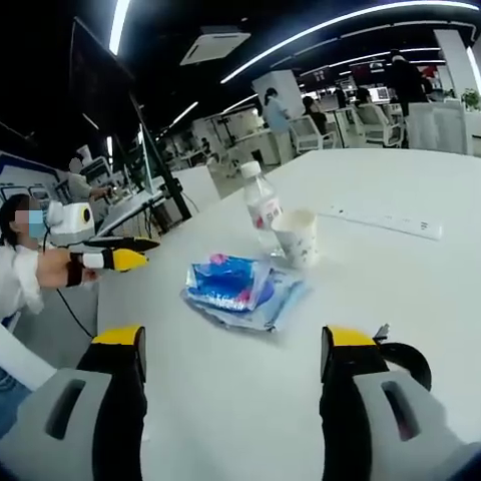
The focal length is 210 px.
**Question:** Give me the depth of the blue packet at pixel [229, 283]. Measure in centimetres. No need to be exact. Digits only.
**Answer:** 33

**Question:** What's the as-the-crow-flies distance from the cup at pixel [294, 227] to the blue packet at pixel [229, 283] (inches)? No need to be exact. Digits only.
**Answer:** 5

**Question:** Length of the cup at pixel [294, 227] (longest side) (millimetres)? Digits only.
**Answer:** 95

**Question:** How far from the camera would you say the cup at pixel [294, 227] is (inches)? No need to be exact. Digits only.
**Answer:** 12

